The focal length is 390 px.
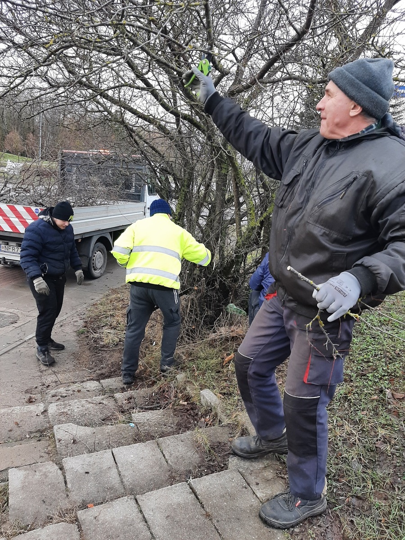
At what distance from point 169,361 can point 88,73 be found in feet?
8.78

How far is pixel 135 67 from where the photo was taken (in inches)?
137

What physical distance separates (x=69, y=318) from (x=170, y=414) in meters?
3.47

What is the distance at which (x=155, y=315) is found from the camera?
512 centimetres

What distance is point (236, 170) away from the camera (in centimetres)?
400

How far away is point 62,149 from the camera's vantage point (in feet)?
20.0

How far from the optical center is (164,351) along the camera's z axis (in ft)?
13.1

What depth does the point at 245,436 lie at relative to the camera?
2.53 meters

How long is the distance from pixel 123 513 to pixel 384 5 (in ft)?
14.2

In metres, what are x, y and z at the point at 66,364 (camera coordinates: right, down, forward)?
(-1.66, 1.15, 4.77)

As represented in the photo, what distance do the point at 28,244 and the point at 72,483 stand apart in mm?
2992

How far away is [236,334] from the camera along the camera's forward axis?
423 cm

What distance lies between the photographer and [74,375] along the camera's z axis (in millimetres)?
4480

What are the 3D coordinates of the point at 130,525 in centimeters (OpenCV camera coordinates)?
(-34, 121, 184)

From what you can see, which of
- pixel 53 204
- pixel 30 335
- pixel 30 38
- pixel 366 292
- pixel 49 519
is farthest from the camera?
pixel 53 204

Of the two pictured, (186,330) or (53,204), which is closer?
(186,330)

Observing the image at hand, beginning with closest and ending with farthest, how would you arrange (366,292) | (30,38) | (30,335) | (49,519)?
(366,292) → (49,519) → (30,38) → (30,335)

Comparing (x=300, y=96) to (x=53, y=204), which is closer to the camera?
(x=300, y=96)

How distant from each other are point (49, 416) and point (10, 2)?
10.3 ft

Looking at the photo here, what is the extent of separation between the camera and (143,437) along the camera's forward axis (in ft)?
9.37

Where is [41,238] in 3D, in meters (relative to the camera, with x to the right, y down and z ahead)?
(-1.88, -0.37, 4.56)

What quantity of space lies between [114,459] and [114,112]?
11.1ft

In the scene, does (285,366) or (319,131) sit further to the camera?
(285,366)
